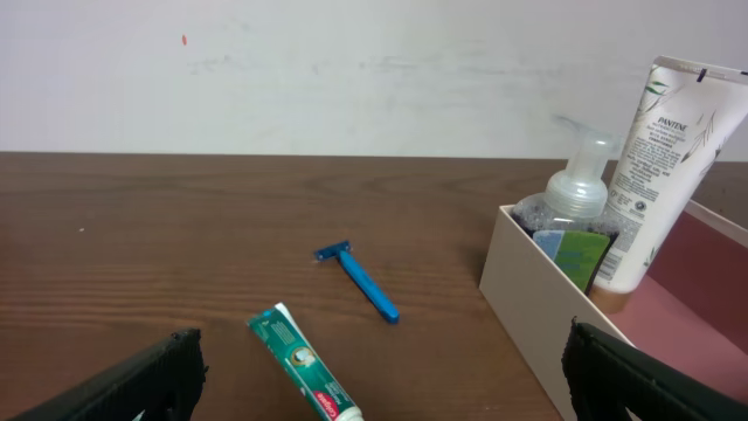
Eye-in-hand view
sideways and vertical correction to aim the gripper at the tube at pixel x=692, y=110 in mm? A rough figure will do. 216 right, 21 up
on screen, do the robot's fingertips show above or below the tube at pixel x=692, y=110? below
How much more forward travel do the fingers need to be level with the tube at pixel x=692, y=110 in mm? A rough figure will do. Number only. 190
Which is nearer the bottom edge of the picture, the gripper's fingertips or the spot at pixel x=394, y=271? the gripper's fingertips
